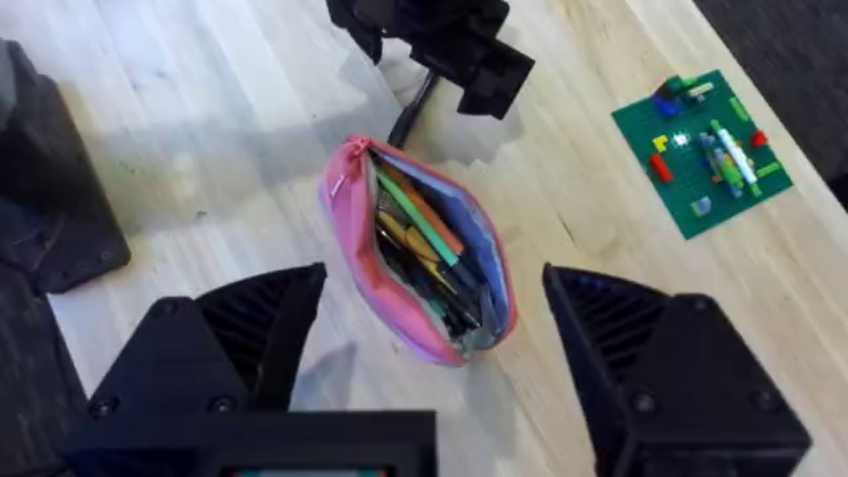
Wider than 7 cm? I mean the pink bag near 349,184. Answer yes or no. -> Yes.
